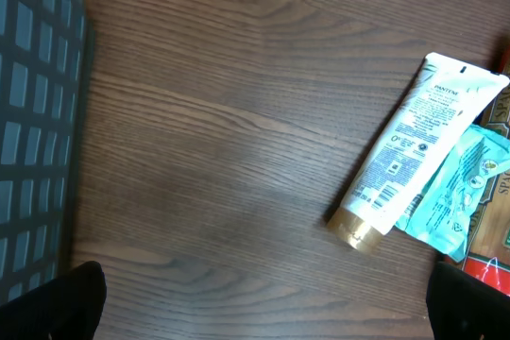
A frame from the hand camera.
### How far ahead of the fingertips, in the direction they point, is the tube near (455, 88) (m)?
Something like 0.222 metres.

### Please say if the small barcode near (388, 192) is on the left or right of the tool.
Right!

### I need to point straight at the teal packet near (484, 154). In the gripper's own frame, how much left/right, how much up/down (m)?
Aligning the claw with the teal packet near (484, 154) in the tool frame takes 0.205 metres to the right and 0.036 metres down.

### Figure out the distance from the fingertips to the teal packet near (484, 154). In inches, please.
The gap is 11.0 inches.

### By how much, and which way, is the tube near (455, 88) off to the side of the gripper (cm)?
18.4 centimetres to the right, more or less.

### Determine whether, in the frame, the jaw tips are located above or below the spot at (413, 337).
In the frame, the jaw tips are above the spot at (413, 337).

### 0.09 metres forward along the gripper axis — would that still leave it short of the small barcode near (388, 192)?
Yep

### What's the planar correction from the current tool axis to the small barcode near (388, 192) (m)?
It's 0.114 metres to the right and 0.064 metres down in the gripper's frame.

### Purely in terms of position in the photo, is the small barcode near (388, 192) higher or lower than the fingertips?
In the photo, the small barcode near (388, 192) appears higher than the fingertips.

